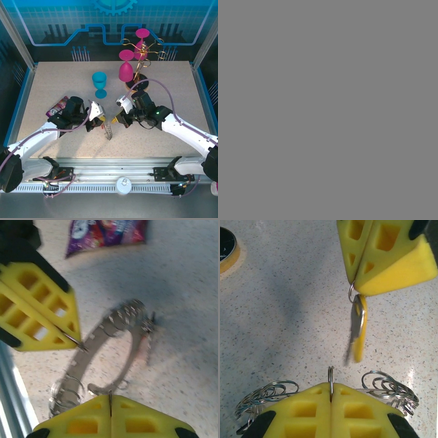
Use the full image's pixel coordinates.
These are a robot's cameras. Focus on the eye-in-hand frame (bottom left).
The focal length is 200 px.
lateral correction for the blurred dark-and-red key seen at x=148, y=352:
right
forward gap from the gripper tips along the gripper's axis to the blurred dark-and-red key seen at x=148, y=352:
169 mm
